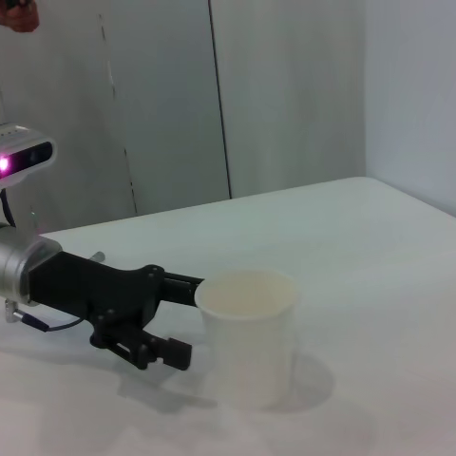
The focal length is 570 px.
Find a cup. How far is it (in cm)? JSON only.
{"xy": [246, 306], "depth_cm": 43.0}
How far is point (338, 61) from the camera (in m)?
1.076
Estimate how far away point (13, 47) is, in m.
1.548
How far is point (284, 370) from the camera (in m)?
0.417
